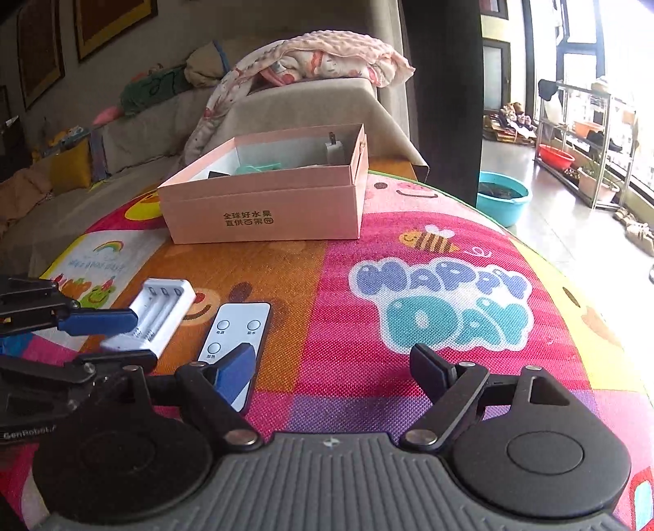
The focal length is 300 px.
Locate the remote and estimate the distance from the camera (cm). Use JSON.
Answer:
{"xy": [240, 326], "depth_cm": 18.5}

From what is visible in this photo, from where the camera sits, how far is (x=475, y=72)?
2.369 ft

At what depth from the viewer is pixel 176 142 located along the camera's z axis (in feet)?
3.373

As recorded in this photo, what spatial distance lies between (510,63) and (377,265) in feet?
11.991

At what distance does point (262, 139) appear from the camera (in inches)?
15.62

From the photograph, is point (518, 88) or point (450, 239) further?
point (518, 88)

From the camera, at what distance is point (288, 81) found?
0.467 meters

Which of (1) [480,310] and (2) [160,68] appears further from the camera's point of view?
(2) [160,68]

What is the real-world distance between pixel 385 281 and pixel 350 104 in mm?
350

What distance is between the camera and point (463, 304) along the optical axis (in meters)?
0.187

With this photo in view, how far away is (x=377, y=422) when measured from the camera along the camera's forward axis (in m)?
0.134

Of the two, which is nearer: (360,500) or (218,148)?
(360,500)

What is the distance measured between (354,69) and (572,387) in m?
0.576

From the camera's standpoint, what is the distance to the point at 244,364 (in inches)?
4.71

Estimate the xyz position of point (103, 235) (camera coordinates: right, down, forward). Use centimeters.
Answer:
(-32.5, -5.9, 34.4)

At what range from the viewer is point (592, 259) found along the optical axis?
3.294 ft

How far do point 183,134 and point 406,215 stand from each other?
1.073 m

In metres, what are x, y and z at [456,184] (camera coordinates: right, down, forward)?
(0.454, -0.335, 1.002)
